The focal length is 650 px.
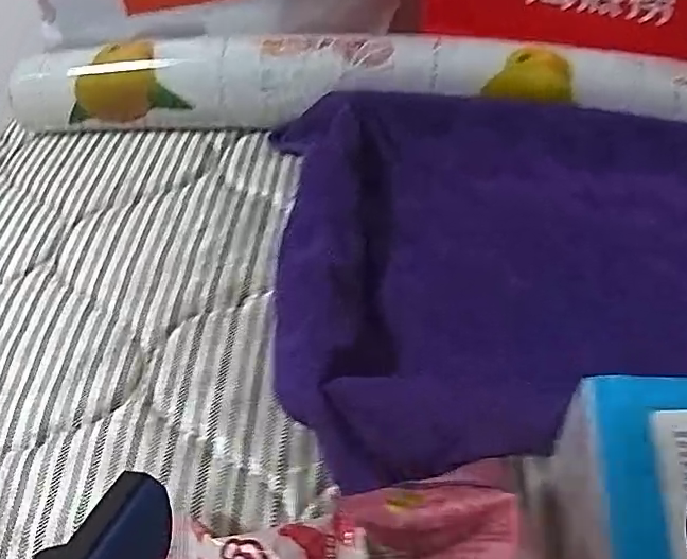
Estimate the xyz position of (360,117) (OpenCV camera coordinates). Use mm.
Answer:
(9, -90, 354)

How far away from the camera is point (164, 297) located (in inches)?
12.25

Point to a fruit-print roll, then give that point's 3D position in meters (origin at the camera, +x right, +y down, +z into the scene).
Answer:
(441,70), at (0.054, -0.119, 0.354)

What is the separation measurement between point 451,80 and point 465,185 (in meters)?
0.06

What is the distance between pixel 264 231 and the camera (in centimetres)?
34.1

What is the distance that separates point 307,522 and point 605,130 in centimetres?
28.0

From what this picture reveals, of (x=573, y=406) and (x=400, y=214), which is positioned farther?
(x=400, y=214)

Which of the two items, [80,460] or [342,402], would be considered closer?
[342,402]

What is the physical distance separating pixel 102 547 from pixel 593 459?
15.4 centimetres

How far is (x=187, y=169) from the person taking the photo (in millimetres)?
381

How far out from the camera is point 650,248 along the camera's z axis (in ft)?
1.06

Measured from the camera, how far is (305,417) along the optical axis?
0.740ft

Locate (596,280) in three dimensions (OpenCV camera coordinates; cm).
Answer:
(12.6, 0.0, 30.9)

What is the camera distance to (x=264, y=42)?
360 millimetres

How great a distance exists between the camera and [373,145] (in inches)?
13.98

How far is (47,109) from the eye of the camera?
381 mm

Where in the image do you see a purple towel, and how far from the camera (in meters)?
[579, 250], 0.323 meters

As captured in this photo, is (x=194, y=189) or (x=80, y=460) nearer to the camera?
(x=80, y=460)

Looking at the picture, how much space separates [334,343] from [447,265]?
0.10 metres
